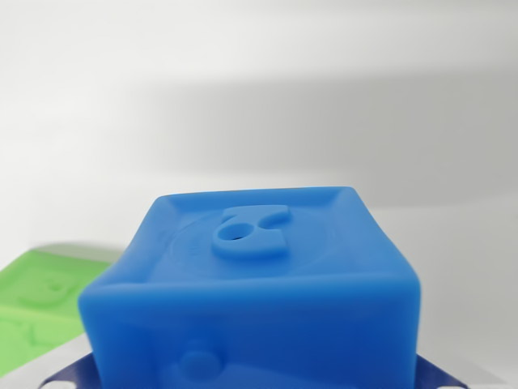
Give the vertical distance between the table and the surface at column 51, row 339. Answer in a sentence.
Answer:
Its height is 51 mm.
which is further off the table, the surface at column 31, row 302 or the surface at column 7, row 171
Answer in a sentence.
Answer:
The surface at column 31, row 302 is higher.
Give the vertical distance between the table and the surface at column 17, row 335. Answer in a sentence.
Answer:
Its height is 51 mm.
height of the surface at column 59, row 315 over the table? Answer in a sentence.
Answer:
It's 46 mm up.
